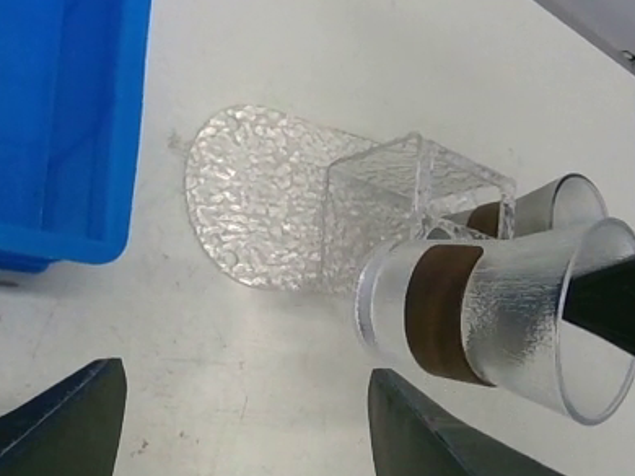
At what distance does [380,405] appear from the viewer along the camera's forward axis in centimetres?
13.4

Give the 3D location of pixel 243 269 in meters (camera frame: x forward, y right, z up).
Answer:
(0.395, -0.046, -0.020)

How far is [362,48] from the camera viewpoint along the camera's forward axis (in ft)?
1.634

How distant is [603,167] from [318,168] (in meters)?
0.427

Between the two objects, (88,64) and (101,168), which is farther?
(88,64)

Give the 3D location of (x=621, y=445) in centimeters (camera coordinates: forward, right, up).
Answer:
(69.5, 32.7, -22.4)

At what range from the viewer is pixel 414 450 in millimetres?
102

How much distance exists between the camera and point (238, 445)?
0.374 metres

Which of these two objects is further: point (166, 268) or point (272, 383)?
point (272, 383)

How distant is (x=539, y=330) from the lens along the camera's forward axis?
237 mm

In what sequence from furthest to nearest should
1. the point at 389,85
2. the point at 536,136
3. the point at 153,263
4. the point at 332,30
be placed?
the point at 536,136, the point at 389,85, the point at 332,30, the point at 153,263

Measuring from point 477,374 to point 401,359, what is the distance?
4.3 cm

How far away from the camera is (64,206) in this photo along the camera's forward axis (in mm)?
290

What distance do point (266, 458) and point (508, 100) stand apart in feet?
1.352

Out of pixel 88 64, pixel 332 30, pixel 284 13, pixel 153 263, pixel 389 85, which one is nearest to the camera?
pixel 88 64

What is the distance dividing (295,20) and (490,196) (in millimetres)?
232

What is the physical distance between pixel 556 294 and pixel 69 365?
0.757 feet

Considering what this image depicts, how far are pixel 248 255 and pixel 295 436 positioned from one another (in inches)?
4.74

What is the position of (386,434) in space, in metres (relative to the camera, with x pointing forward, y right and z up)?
(0.125, 0.014, -0.039)

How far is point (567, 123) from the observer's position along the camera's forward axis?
2.282 ft

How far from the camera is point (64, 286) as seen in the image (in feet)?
1.046

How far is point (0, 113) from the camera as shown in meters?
0.308

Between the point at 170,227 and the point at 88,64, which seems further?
the point at 170,227
